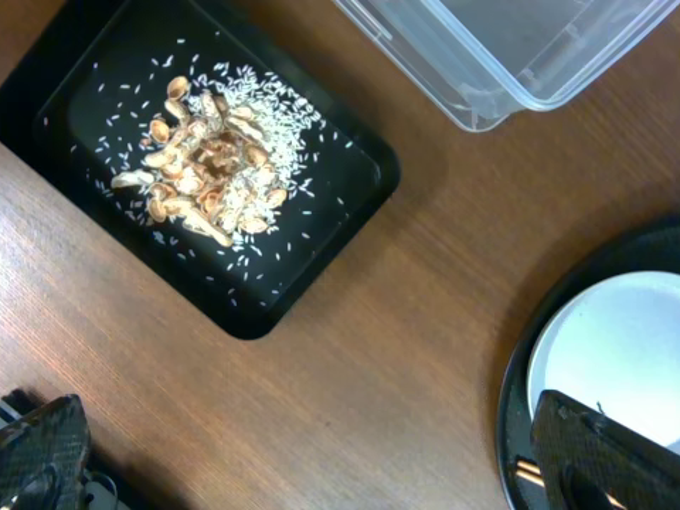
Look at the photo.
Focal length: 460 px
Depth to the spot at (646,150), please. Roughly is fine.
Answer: 390 millimeters.
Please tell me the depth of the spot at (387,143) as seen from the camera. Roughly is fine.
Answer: 352 millimeters.
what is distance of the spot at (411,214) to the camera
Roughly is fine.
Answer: 386 millimeters.
